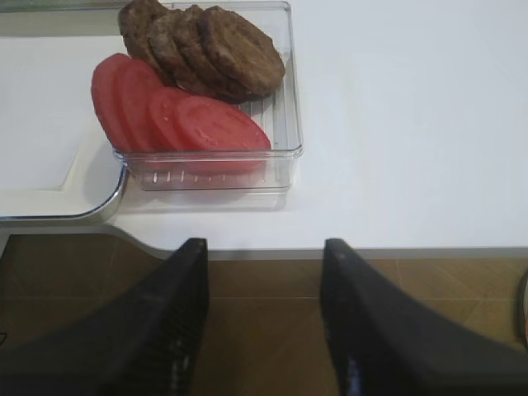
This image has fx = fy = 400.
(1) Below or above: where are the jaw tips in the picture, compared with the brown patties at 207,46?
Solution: below
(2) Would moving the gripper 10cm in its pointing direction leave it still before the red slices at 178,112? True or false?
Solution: true
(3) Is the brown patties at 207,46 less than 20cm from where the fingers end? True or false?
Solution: false
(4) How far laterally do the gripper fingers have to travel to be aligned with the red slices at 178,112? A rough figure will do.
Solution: left: 6cm
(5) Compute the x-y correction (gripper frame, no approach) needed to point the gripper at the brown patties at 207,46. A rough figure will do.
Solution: left: 5cm; up: 5cm
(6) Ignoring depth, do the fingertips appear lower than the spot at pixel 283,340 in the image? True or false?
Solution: false
